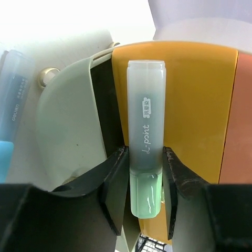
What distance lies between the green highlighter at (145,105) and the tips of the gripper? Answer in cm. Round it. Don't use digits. Four centimetres
